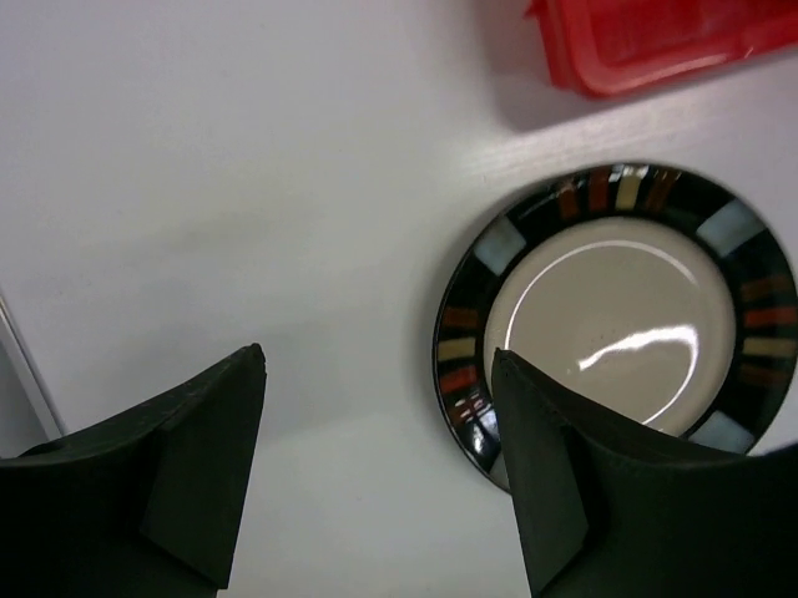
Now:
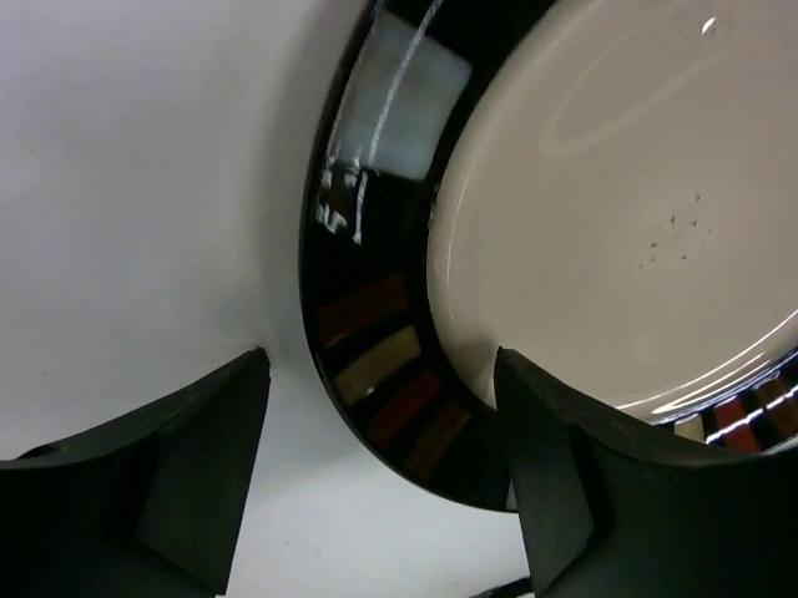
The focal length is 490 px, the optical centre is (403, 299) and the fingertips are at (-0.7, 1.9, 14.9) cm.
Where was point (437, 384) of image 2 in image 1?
[474, 375]
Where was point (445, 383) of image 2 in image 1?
[478, 376]
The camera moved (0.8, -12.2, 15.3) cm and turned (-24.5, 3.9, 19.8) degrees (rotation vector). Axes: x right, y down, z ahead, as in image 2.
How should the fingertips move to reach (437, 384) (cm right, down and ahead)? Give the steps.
Match in image 1: (474, 375)
Lens distortion: small
With the camera's turn undone = (474, 375) rotated by (24.5, -3.9, -19.8) degrees = (427, 142)
Shift in y = 142 - 384 = -242 px
Pixels from centre = 142 - 299 = -157 px
Depth = (focal length × move down - pixels from centre × move ahead) / shift = (490 × (-12.2) - (-157) × 15.3) / (-242) = (-5978 - (-2402.1)) / (-242) = -3575.9 / (-242) = 14.8 cm
Right of the camera = (x - centre x) × depth / focal length = (437 - 403) × 14.8 / 490 = 1.0 cm
Down from the camera = (y - centre y) × depth / focal length = (384 - 299) × 14.8 / 490 = 2.6 cm
From the fingertips = (right, down, depth) - fingertips = (1.0, 2.6, 14.8) - (-0.7, 1.9, 14.9) = (1.7, 0.7, -0.1) cm
If I closed now, would that point be between the fingertips? yes
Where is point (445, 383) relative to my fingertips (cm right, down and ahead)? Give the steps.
Match in image 1: (478, 376)
Lens distortion: small
With the camera's turn undone = (478, 376) rotated by (24.5, -3.9, -19.8) degrees = (431, 141)
Shift in y = 141 - 383 = -242 px
Pixels from centre = 141 - 299 = -158 px
Depth = (focal length × move down - pixels from centre × move ahead) / shift = (490 × (-12.2) - (-158) × 15.3) / (-242) = (-5978 - (-2417.4)) / (-242) = -3560.6 / (-242) = 14.7 cm
Right of the camera = (x - centre x) × depth / focal length = (445 - 403) × 14.7 / 490 = 1.3 cm
Down from the camera = (y - centre y) × depth / focal length = (383 - 299) × 14.7 / 490 = 2.5 cm
From the fingertips = (right, down, depth) - fingertips = (1.3, 2.5, 14.7) - (-0.7, 1.9, 14.9) = (2.0, 0.6, -0.2) cm
If I closed now, would that point be between the fingertips? yes
